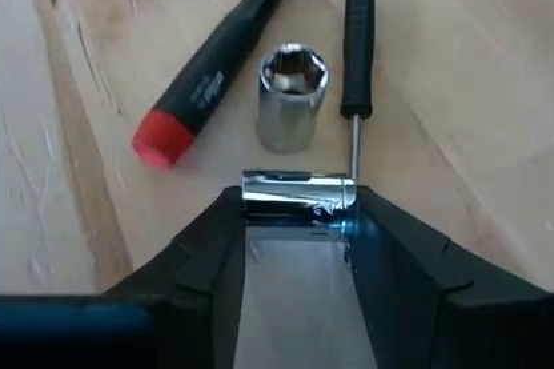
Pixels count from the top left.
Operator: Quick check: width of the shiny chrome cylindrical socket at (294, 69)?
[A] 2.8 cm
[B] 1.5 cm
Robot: [B]
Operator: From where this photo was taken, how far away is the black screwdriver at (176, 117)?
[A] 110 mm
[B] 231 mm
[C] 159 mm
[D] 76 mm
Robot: [A]
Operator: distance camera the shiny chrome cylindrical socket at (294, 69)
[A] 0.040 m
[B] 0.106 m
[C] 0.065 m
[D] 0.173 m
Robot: [B]
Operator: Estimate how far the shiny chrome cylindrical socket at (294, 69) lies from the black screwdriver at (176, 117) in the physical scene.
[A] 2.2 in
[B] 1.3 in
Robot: [B]
